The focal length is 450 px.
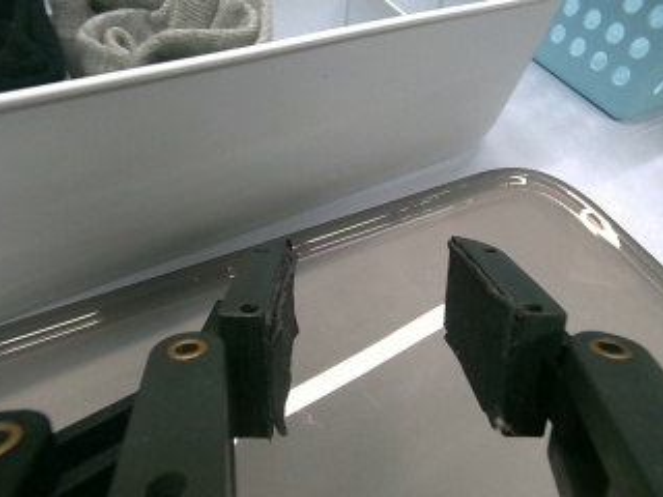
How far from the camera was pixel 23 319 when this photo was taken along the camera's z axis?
0.138 m

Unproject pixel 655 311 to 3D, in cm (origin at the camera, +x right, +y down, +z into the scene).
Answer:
(12.3, 2.4, 17.0)

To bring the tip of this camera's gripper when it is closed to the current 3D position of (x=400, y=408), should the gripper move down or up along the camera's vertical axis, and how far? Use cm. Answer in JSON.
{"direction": "down", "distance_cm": 4.7}

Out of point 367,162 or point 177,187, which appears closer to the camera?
point 177,187

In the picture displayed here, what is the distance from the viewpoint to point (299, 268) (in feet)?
0.537

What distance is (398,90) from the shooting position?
0.147 m

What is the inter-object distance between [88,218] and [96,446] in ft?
0.252

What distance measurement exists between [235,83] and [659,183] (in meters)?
0.215

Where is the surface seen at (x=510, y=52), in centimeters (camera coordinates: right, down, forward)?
(6.6, -7.2, 16.5)

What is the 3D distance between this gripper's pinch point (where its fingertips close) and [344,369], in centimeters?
4.8

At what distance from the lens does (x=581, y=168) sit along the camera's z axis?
0.725ft

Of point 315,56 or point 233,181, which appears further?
point 233,181

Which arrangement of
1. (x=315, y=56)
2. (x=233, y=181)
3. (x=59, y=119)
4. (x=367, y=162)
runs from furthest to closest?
1. (x=367, y=162)
2. (x=233, y=181)
3. (x=315, y=56)
4. (x=59, y=119)

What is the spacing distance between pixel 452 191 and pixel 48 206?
0.491ft

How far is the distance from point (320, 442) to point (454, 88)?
0.422 feet

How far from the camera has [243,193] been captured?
148 mm

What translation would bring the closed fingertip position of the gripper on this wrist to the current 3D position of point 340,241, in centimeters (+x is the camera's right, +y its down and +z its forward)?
(-0.5, -0.5, 6.1)

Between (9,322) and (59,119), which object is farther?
(9,322)

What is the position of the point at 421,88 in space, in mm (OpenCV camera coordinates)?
(31, -55, 153)

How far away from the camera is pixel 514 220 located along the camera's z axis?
190 millimetres

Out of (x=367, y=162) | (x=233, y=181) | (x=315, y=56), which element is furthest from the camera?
(x=367, y=162)

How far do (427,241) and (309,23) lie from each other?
0.110 m

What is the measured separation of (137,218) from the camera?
0.429 ft

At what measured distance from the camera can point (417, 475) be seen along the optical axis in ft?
0.414

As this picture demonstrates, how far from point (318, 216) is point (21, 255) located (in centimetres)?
9.9

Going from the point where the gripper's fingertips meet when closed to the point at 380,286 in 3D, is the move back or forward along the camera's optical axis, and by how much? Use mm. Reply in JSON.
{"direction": "forward", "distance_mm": 51}

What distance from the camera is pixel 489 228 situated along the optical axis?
0.611 ft
